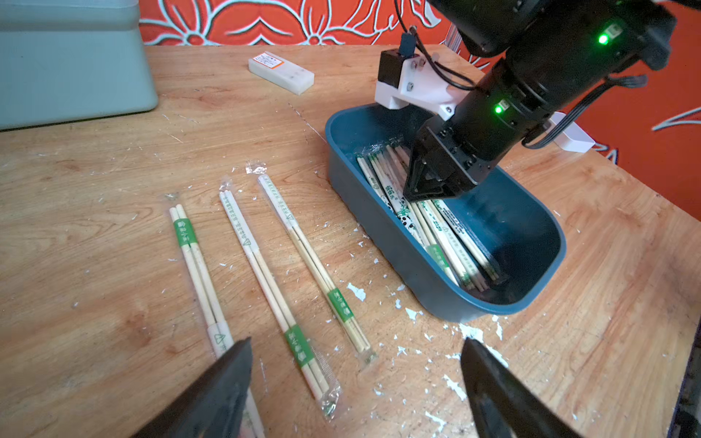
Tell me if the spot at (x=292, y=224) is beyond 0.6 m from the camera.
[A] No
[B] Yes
A
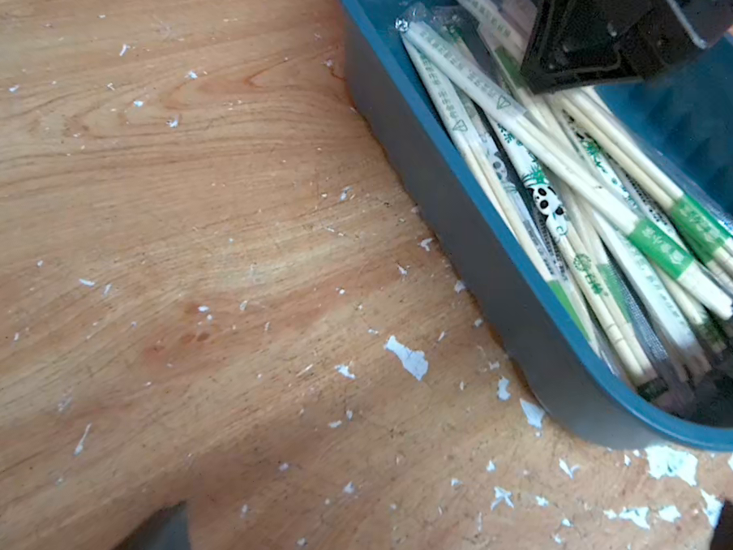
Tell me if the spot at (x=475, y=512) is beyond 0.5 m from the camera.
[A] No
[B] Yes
A
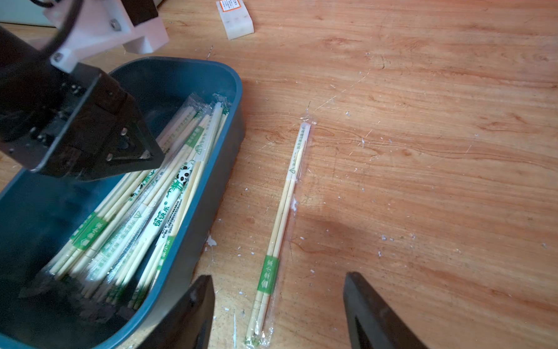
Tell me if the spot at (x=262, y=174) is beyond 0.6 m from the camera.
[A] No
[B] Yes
A
